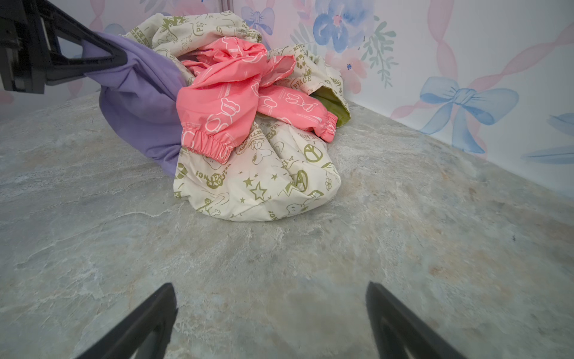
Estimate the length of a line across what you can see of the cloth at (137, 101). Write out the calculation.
Real size ≈ 12.0 cm
Edges: (115, 131), (169, 60)
Size in the image = √((169 − 115)² + (131 − 60)²) = 89 px
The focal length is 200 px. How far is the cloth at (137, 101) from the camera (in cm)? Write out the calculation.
Depth = focal length × real size ÷ size in the image = 200 × 12.0 ÷ 89 = 27.0 cm
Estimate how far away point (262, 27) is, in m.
0.620
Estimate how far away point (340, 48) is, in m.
0.498
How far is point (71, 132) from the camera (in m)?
0.390
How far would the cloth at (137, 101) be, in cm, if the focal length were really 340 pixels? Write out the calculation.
Depth = focal length × real size ÷ size in the image = 340 × 12.0 ÷ 89 = 45.8 cm
